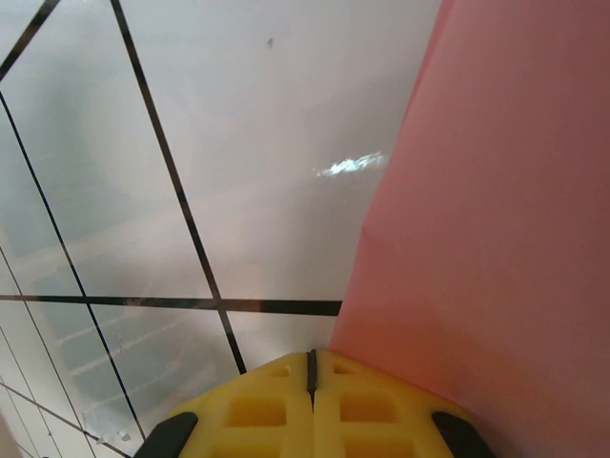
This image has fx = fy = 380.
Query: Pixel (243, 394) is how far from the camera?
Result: 7.0 cm
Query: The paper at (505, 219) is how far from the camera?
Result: 5.9 cm
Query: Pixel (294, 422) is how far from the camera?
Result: 6.1 cm
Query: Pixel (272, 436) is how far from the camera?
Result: 5.8 cm
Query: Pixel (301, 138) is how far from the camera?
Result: 7.7 cm
